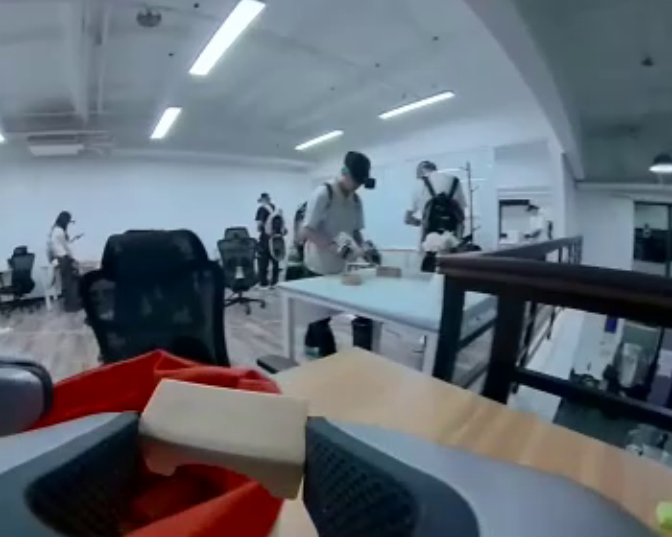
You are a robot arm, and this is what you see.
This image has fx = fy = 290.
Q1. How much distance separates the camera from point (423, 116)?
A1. I'd estimate 5.1 m.

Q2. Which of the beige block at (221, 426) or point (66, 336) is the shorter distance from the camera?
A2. The beige block at (221, 426).

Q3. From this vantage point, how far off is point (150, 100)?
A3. Roughly 4.0 m from the viewpoint.

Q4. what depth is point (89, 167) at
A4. Roughly 3.9 m from the viewpoint.

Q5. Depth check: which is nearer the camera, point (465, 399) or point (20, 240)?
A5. Point (465, 399) sits closer.

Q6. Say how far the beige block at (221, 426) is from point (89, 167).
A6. Straight line: 6.1 m.

